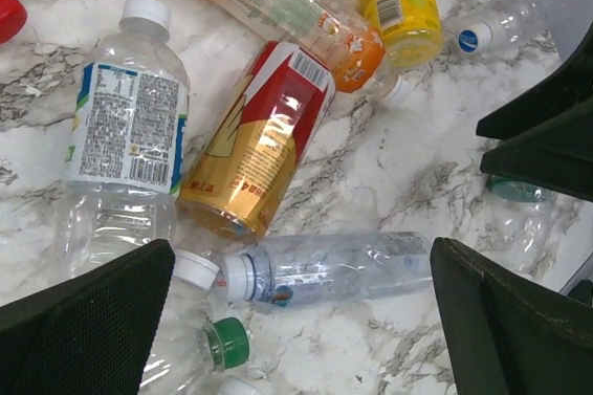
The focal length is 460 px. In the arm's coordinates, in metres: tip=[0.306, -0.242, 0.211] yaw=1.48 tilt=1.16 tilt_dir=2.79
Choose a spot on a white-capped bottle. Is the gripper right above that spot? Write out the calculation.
White-capped bottle: at (116, 212)
Going straight down, the gripper lands at: (162, 269)
Offset right in the picture ≈ -0.041 m
Offset up in the picture ≈ 0.028 m
Picture right, in the arm's axes = (cos(yaw), sin(yaw)) = (cos(1.48), sin(1.48)) = (0.091, 0.996)
Picture up, in the arm's axes = (-sin(yaw), cos(yaw)) = (-0.996, 0.091)
Move = offset right · picture right + offset up · picture up = -0.041 · (0.091, 0.996) + 0.028 · (-0.996, 0.091) = (-0.032, -0.038) m
Goal = tip + move = (0.306, -0.242) + (-0.032, -0.038) = (0.274, -0.280) m
Length of the move = √((-0.032)² + (-0.038)²) = 0.050 m
Lined up (within 0.02 m)? 0.050 ≥ 0.02, so no
